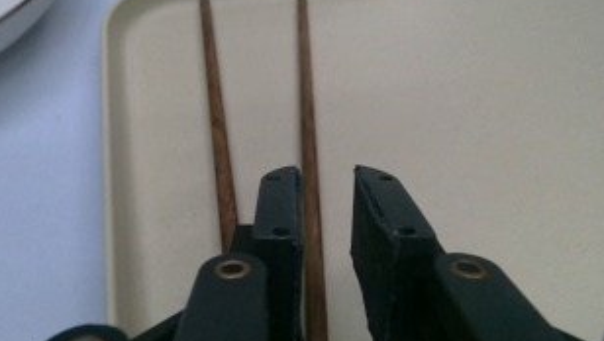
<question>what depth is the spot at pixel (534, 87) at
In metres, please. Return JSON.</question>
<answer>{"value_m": 0.193}</answer>
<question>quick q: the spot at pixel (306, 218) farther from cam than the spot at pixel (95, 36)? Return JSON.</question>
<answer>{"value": false}</answer>
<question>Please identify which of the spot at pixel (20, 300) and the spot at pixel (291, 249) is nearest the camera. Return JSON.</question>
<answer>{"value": "spot at pixel (291, 249)"}</answer>
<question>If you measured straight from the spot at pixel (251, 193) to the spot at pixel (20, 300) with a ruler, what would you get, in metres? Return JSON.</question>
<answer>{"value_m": 0.079}</answer>
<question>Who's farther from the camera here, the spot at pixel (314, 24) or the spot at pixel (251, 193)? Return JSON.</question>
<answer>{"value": "spot at pixel (314, 24)"}</answer>
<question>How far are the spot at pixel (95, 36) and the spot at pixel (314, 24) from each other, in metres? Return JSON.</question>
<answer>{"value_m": 0.102}</answer>
